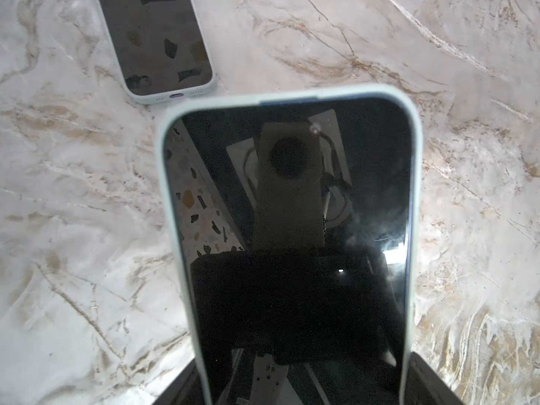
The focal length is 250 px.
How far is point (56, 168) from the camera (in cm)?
19.5
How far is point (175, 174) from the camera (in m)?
0.070
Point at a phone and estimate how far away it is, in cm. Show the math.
Location: (151, 23)
Opposite edges: (115, 54), (200, 29)
Size in pixels = √((200 - 115)² + (54 - 29)²) = 89 px
Real size ≈ 7.1 cm
Distance from the camera = focal length × real size / size in pixels = 250 × 7.1 / 89 = 19.9 cm
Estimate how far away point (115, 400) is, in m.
0.191
